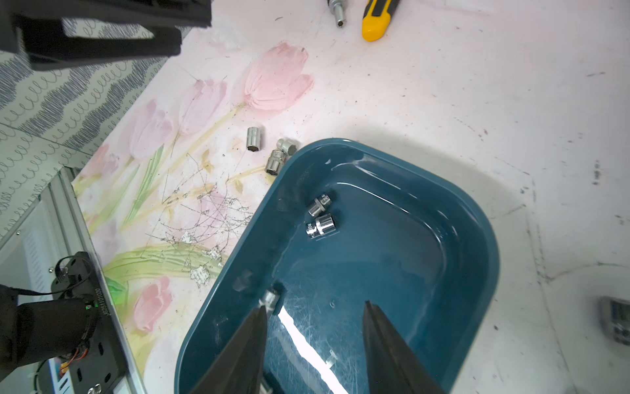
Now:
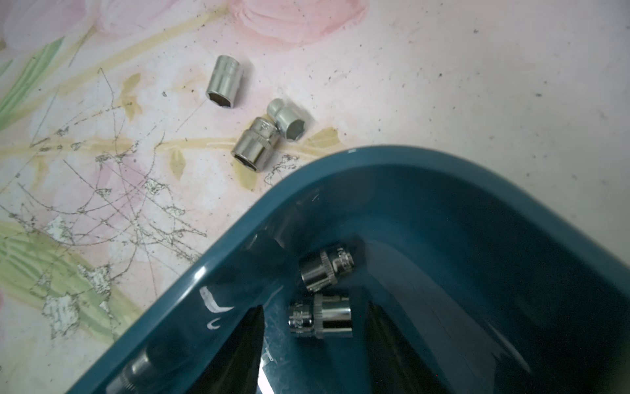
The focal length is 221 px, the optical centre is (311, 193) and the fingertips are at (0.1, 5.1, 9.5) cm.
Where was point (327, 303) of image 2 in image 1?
[321, 219]
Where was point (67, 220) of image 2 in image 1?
[190, 232]
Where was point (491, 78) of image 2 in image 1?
[380, 95]
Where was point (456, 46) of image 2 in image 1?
[361, 85]
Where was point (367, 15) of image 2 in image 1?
[315, 83]
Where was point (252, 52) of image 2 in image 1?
[262, 120]
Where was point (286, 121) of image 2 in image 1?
[286, 148]
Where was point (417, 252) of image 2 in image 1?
[358, 186]
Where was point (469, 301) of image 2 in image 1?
[386, 199]
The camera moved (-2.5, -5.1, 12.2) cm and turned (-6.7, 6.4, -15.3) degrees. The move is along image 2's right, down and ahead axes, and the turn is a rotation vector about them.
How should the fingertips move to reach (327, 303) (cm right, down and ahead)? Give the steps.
In image 1: (321, 219)
Lens distortion: small
Without the rotation = (321, 219) rotated by (6.7, -6.4, 15.3) degrees = (293, 192)
Parallax in y = 192 - 303 = -111 px
Pixels from centre = 192 - 193 = -1 px
Depth = (focal length * move down - pixels from centre * move ahead) / parallax = (221 * (-5.1) - (-1) * 12.2) / (-111) = (-1127.1 - (-12.2)) / (-111) = -1114.9 / (-111) = 10.0 cm
Right of the camera ~ 0.7 cm
Down from the camera ~ 4.7 cm
From the fingertips = (right, down, depth) - fingertips = (0.7, 4.7, 10.0) - (0.1, 5.1, 9.5) = (0.6, -0.4, 0.5) cm
Would the fingertips close on that exact spot? maybe
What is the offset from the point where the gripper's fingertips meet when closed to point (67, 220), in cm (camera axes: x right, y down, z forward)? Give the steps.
In image 1: (190, 232)
Lens distortion: small
Without the rotation = (190, 232) rotated by (6.7, -6.4, 15.3) degrees = (154, 169)
Parallax in x = 154 - 67 = 87 px
Pixels from centre = 154 - 311 = -157 px
Depth = (focal length * move right - pixels from centre * move ahead) / parallax = (221 * (-2.5) - (-157) * 12.2) / 87 = (-552.5 - (-1915.4)) / 87 = 1362.9 / 87 = 15.7 cm
Right of the camera = (x - centre x) * depth / focal length = (67 - 311) * 15.7 / 221 = -17.3 cm
Down from the camera = (y - centre y) * depth / focal length = (220 - 193) * 15.7 / 221 = 1.9 cm
From the fingertips = (right, down, depth) - fingertips = (-17.3, 1.9, 15.7) - (0.1, 5.1, 9.5) = (-17.4, -3.2, 6.2) cm
Would the fingertips close on that exact spot? no
